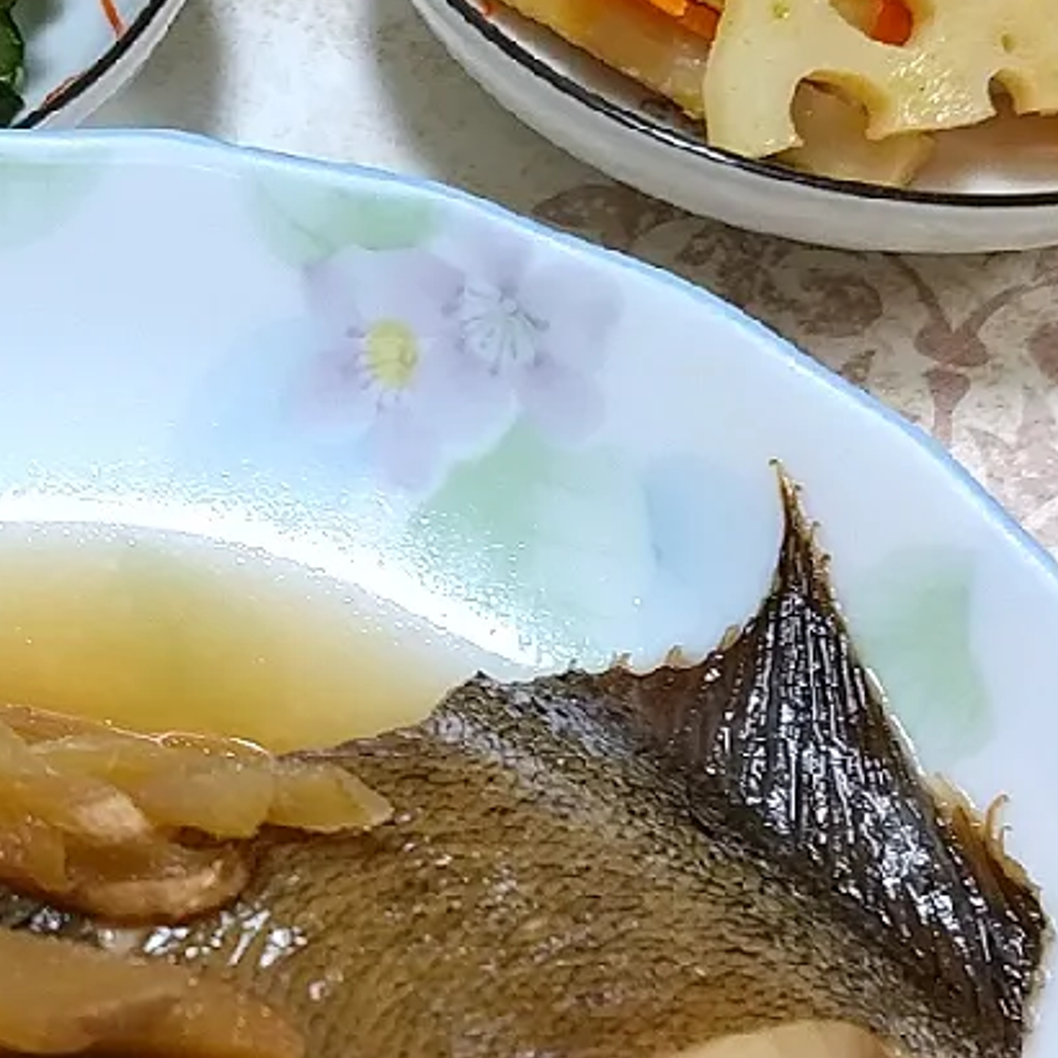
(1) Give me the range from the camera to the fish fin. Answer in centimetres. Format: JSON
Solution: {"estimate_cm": 25.1}
